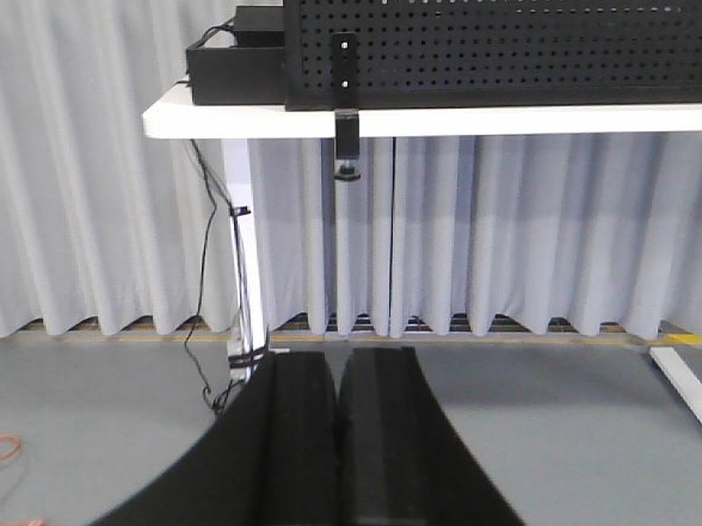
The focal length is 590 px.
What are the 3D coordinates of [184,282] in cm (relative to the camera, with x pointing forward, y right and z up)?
(171.5, -48.6, -5.6)

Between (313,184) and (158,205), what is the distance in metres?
0.429

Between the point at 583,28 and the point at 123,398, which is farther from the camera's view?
the point at 123,398

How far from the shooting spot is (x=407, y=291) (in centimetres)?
168.7

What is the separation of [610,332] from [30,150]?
1.683 meters

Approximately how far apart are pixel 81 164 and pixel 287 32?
101.9 centimetres

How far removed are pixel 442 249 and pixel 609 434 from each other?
0.594m

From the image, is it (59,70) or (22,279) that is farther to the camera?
(22,279)

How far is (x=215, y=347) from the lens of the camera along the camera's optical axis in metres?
1.697

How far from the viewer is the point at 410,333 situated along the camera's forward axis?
5.745 ft

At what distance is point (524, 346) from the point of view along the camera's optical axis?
5.686 feet

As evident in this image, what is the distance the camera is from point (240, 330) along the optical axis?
118.5 centimetres

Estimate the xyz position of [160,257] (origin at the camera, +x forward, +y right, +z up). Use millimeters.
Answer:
(1624, -528, 17)

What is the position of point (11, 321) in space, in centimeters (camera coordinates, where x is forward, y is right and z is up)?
(171.7, -99.0, -17.0)

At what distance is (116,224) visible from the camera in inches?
63.95

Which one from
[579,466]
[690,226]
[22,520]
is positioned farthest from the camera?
[690,226]

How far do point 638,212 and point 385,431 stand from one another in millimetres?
1689

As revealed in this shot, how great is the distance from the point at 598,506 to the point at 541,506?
0.117 metres

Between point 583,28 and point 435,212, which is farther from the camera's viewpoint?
point 435,212

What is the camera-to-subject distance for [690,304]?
174.4 cm

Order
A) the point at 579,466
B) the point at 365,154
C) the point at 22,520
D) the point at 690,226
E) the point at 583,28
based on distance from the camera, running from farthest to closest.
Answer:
1. the point at 690,226
2. the point at 365,154
3. the point at 579,466
4. the point at 22,520
5. the point at 583,28

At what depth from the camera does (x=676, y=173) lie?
151.3 centimetres

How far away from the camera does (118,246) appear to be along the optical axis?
1652mm
